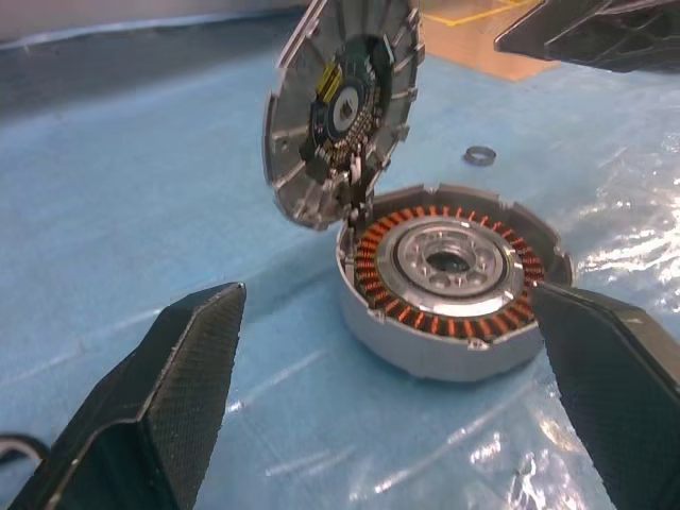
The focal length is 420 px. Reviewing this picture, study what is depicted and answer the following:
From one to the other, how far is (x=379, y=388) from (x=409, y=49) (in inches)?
5.30

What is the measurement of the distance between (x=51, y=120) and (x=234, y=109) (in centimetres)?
13.3

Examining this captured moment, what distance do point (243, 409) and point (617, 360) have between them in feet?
0.40

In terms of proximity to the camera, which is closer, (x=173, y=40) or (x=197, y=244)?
(x=197, y=244)

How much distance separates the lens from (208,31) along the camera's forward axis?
46.9 cm

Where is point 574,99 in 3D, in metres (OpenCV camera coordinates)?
(0.200, -0.139, 0.356)

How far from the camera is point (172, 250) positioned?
0.693 ft

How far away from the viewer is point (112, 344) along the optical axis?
168 mm

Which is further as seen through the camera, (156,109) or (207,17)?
(207,17)

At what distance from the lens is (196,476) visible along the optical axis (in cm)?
7.4

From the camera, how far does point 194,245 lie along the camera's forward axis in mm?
214

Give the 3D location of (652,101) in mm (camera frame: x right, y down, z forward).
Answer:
(267, -138, 355)

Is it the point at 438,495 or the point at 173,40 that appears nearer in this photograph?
the point at 438,495

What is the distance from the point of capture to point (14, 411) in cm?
14.6

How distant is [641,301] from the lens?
18.8 cm

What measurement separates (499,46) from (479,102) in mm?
154

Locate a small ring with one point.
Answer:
(480, 156)

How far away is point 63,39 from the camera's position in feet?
1.44
